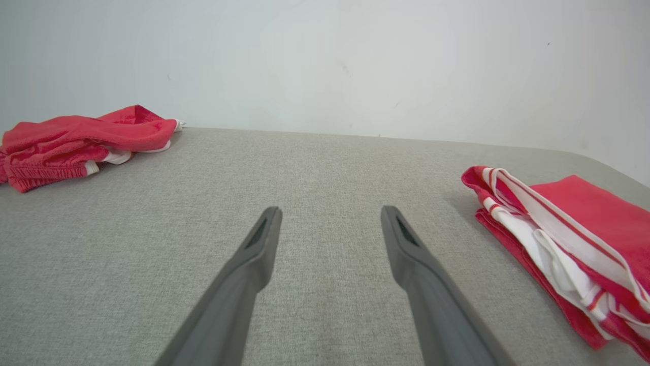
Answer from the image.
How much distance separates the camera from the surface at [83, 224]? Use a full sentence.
In camera coordinates, the surface at [83, 224] has a depth of 215 mm.
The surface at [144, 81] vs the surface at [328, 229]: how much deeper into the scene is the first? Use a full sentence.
From the camera, the surface at [144, 81] is more distant than the surface at [328, 229] by 394 mm.
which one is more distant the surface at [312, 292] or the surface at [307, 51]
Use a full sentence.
Measured from the camera, the farther of the surface at [312, 292] and the surface at [307, 51] is the surface at [307, 51].
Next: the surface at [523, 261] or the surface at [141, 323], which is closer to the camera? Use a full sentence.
From the camera's viewpoint, the closer of the surface at [523, 261] and the surface at [141, 323] is the surface at [141, 323].
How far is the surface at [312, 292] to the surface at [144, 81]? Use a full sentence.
Going straight from the surface at [312, 292] to the surface at [144, 81] covers 704 mm.
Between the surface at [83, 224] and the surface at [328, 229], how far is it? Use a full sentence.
From the surface at [328, 229] to the surface at [83, 224] it is 219 mm.
